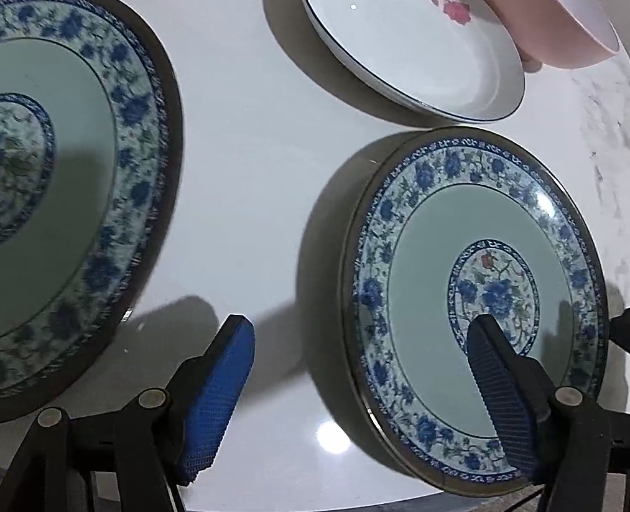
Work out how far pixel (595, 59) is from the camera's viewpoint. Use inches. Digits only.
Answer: 8.5
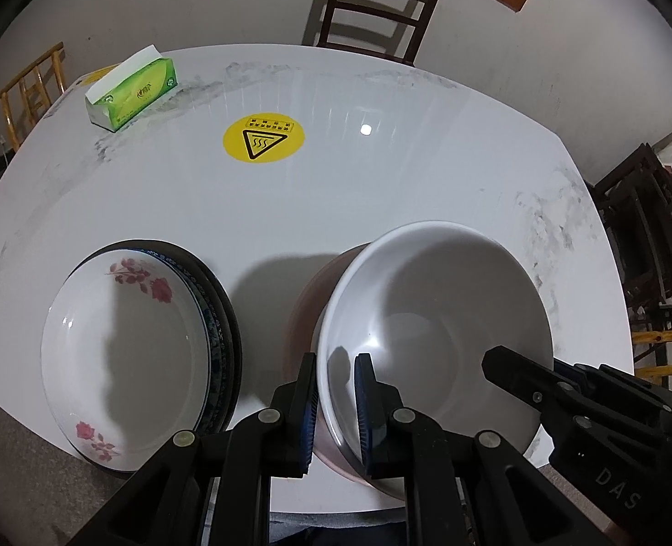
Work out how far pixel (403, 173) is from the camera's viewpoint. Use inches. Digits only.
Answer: 12.4
